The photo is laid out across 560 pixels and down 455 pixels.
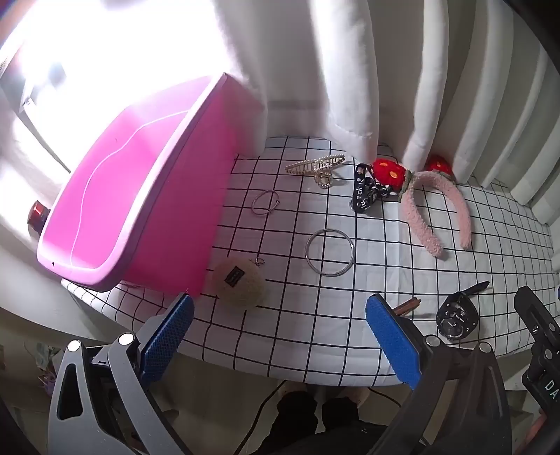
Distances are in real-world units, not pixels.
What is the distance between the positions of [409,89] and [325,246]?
0.278 metres

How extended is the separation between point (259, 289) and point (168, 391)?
3.546ft

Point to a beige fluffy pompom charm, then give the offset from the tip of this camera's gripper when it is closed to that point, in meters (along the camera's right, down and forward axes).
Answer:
[240,282], offset (-0.046, 0.023, 0.121)

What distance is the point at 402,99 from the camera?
25.6 centimetres

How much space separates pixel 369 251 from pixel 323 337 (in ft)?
0.434

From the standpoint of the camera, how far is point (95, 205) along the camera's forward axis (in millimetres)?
268

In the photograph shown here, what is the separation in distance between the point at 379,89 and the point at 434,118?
0.363 feet

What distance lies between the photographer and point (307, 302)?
0.869ft

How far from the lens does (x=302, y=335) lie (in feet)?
0.806

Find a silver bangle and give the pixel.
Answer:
(330, 252)

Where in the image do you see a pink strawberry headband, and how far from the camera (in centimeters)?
[438,207], 29.6 centimeters

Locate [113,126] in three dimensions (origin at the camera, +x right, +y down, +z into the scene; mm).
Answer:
(-309, -201, 276)

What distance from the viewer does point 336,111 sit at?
0.966ft

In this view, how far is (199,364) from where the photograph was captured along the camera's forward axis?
0.860 m

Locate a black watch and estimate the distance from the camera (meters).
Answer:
[455,317], 0.180 meters

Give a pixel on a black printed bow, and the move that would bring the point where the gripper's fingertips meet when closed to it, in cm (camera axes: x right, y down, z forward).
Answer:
(368,191), offset (13.8, -10.1, 17.7)

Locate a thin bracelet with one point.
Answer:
(265, 202)

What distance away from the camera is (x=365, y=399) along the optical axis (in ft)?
2.149

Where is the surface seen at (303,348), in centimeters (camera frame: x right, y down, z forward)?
(3.1, 14.1, 23.8)

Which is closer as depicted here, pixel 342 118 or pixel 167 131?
pixel 342 118

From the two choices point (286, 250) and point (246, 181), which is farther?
point (246, 181)

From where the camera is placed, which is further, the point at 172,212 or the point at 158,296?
the point at 158,296

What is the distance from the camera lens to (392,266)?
0.264 meters
